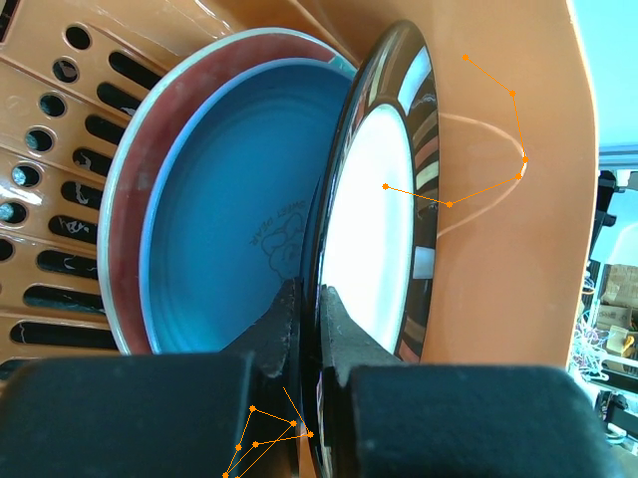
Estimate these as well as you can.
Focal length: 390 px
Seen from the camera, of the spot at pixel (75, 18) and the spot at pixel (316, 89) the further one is the spot at pixel (316, 89).
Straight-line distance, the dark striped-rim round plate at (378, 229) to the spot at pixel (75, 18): 173 mm.
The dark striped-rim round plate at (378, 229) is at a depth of 222 mm.
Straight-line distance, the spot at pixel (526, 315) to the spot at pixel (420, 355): 78 mm.
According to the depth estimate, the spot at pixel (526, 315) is 256 mm from the camera.
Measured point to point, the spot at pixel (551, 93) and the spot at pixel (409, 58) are 92 mm apart.
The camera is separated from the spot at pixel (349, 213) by 187 mm.
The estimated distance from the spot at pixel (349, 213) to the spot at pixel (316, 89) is 76 mm.
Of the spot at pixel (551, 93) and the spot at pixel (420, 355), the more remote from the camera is the spot at pixel (420, 355).
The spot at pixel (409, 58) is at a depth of 184 mm.
